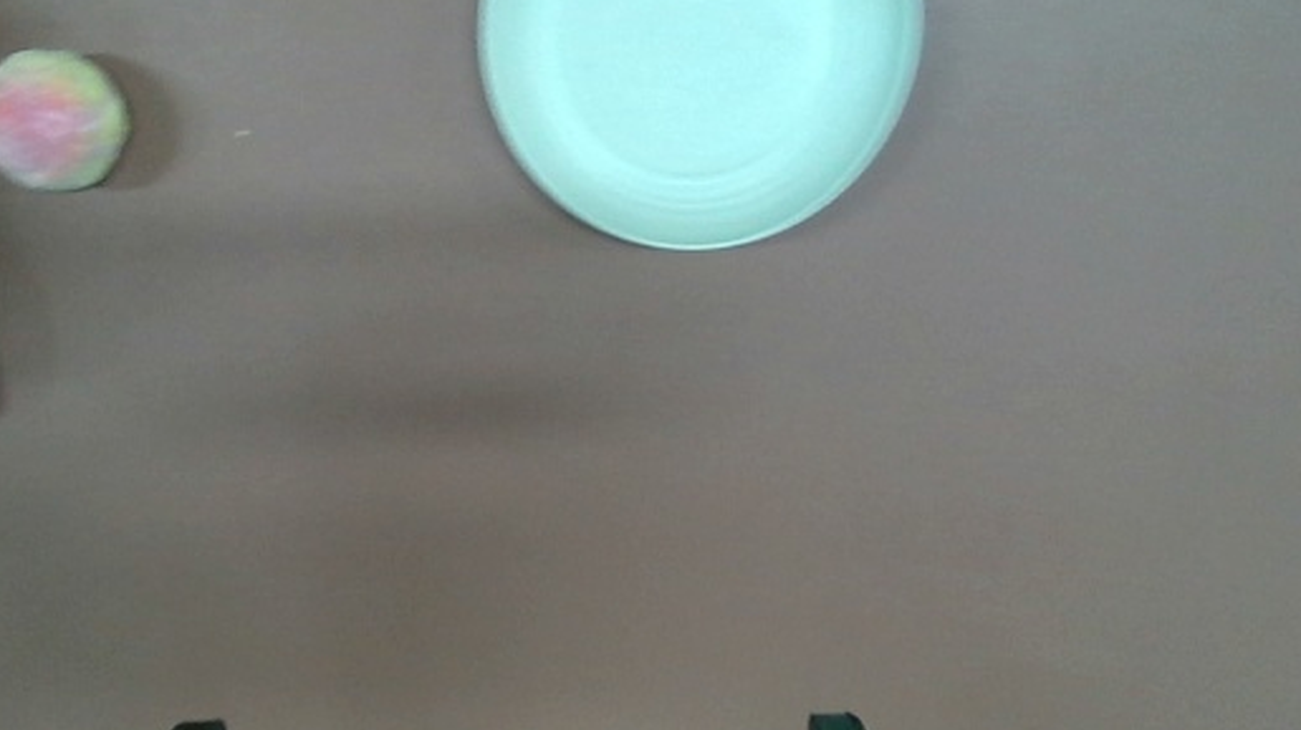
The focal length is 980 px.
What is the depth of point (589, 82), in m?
0.529
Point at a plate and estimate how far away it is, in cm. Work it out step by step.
Location: (698, 8)
Endpoints: (481, 21), (920, 21)
Size in pixels = 920 - 481 = 439 px
Real size ≈ 22.7 cm
Depth = focal length × real size / size in pixels = 980 × 22.7 / 439 = 50.7 cm
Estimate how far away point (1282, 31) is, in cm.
48.8
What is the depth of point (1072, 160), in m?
0.516
